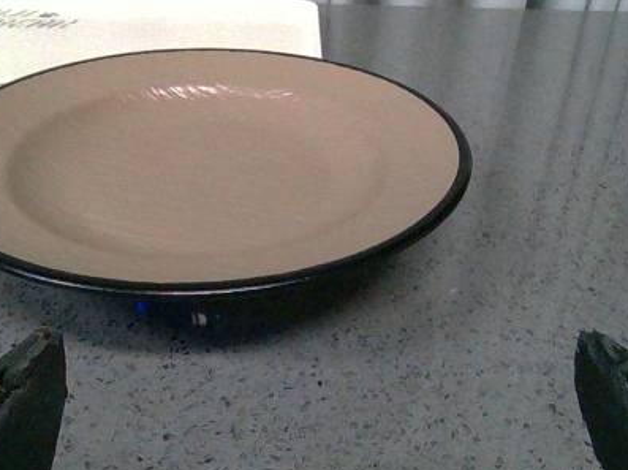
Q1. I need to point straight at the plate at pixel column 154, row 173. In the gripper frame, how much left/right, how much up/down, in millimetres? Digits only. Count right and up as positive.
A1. [-58, -68]

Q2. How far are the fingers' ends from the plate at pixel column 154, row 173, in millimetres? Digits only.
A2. 216

